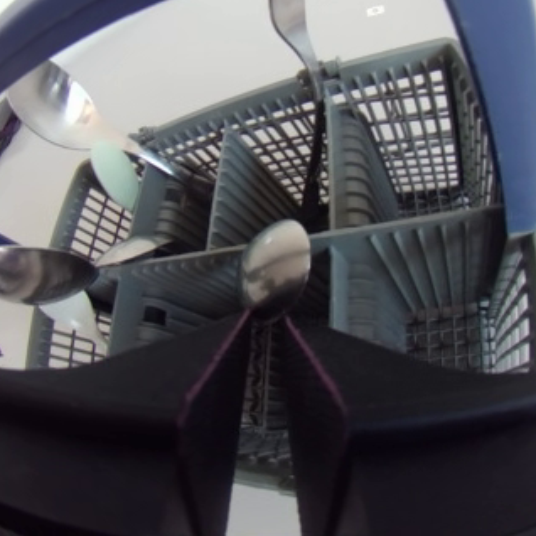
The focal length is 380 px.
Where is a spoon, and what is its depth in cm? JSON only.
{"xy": [273, 265], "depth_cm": 10.4}
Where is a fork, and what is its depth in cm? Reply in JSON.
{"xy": [294, 12], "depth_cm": 13.4}
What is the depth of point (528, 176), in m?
0.071
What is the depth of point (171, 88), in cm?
44.1
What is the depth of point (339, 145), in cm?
14.2
